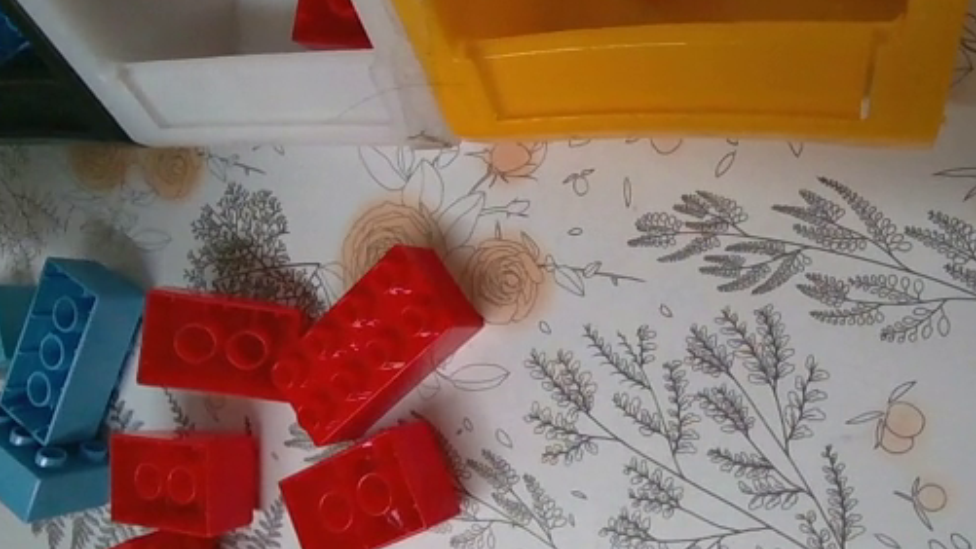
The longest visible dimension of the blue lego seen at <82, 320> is 2.8 inches.
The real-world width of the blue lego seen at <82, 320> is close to 1.6 inches.
